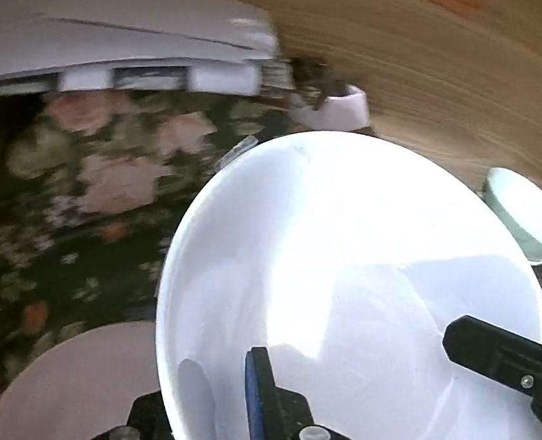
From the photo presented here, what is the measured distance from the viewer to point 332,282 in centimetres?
15.1

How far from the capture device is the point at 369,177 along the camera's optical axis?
0.491 feet

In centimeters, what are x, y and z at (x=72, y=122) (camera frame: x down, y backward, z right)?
(-6.1, -20.8, -11.5)

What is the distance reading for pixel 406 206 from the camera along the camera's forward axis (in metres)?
0.155

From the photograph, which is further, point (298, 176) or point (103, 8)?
point (103, 8)

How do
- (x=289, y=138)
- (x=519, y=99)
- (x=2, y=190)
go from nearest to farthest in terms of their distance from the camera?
(x=289, y=138), (x=2, y=190), (x=519, y=99)

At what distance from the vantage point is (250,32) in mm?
239

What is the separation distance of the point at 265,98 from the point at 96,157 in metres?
0.119

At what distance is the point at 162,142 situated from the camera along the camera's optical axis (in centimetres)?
23.8

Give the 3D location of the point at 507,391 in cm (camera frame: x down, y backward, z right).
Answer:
(6.3, -12.4, 9.5)

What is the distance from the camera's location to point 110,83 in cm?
19.1

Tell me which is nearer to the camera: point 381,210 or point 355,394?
point 355,394

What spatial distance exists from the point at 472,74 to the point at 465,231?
1.020ft

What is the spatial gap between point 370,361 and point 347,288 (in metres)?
0.030

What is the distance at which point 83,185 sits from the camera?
235 mm

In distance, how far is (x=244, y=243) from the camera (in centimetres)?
13.0

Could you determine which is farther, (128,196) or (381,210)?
(128,196)

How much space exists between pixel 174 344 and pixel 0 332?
0.617 feet

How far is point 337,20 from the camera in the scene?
331 mm

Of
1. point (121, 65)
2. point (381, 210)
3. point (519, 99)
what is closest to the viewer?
point (381, 210)

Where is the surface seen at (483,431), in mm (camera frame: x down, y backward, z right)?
(77, -119, 85)

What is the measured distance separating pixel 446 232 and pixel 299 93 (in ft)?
0.645

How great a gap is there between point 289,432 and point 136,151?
0.659ft
